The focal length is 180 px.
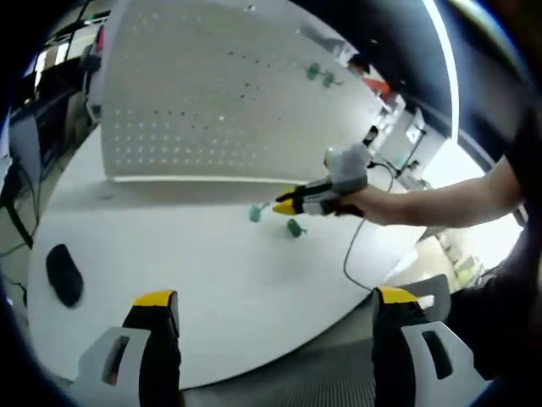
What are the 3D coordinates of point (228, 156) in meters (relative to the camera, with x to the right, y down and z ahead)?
(-0.103, -0.113, 0.385)

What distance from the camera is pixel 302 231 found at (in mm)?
408

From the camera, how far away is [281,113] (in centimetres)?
36.1

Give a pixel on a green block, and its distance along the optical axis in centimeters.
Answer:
[255,213], 38.0 centimeters

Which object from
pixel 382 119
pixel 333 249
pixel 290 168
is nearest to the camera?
pixel 333 249

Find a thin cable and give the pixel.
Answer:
[345, 261]

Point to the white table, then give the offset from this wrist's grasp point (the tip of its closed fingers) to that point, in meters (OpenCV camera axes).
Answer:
(220, 280), offset (-0.078, 0.060, 0.124)

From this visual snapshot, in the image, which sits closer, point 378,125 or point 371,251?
point 371,251

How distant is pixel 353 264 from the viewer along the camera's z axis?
0.385 m

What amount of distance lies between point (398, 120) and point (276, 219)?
5576 millimetres

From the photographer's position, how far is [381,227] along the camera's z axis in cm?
59.4

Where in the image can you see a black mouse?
[61,273]

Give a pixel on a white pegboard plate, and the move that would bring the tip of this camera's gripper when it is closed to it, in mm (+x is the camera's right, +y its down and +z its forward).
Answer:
(212, 102), offset (-111, -243, 153)

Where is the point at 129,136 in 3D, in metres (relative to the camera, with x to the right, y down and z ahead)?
(-0.270, -0.131, 0.238)

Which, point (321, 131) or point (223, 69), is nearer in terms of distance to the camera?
point (223, 69)

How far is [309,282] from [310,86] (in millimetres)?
410

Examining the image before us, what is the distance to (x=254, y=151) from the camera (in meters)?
0.408

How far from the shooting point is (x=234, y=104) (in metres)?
0.302

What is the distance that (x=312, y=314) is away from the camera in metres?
0.258

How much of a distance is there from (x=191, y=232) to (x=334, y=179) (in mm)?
257

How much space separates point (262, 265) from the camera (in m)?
0.299

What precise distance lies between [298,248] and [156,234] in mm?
272
